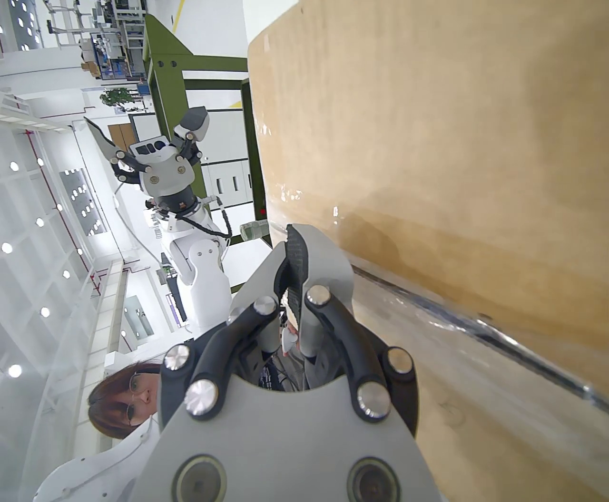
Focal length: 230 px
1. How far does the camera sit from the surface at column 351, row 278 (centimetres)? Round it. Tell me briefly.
Approximately 10 cm.
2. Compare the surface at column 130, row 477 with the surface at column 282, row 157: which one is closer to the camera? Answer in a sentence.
That would be the surface at column 282, row 157.
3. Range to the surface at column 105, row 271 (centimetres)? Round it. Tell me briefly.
Somewhere near 579 cm.
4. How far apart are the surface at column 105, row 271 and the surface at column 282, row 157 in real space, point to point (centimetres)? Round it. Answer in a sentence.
My estimate is 755 cm.
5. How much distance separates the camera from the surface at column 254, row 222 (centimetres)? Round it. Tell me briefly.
About 96 cm from the camera.
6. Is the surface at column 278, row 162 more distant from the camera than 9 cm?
yes
